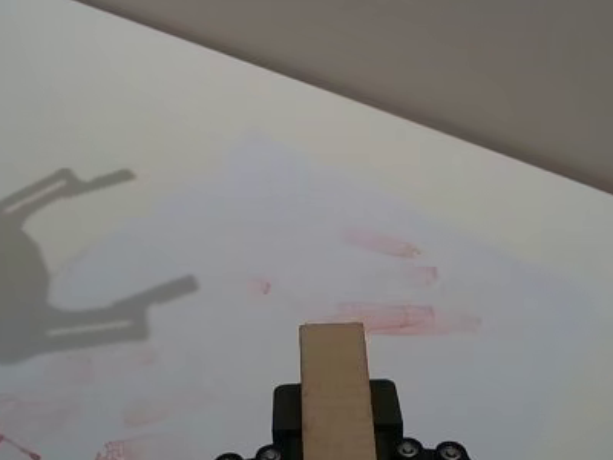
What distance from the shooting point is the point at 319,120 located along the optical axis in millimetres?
376

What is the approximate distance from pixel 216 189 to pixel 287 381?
0.120m

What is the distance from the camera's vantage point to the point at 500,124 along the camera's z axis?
0.377 m

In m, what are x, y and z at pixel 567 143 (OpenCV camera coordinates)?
(0.158, -0.053, 0.361)

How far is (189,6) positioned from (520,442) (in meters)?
0.369

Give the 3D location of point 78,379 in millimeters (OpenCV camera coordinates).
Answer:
(-96, 63, 253)

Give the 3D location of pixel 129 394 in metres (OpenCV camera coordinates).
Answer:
(-0.073, 0.068, 0.248)

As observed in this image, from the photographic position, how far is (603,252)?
313 mm

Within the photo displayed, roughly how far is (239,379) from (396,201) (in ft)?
0.441

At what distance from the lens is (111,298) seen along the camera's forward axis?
0.279 meters

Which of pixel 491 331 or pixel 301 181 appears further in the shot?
pixel 301 181

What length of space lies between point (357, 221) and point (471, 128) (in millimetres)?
122

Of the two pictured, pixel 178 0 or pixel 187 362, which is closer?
pixel 187 362

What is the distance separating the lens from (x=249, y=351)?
262mm

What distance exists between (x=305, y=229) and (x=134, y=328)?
3.86 inches

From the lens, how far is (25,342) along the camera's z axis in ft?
0.863

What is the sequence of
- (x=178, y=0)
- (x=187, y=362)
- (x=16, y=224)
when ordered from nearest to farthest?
(x=187, y=362), (x=16, y=224), (x=178, y=0)

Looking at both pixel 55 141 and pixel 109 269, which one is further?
pixel 55 141

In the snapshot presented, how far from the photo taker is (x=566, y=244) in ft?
1.031

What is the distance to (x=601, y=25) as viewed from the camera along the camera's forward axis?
319mm

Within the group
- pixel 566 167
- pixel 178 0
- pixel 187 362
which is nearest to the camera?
pixel 187 362

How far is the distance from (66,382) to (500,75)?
0.289m

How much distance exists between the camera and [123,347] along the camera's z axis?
262mm
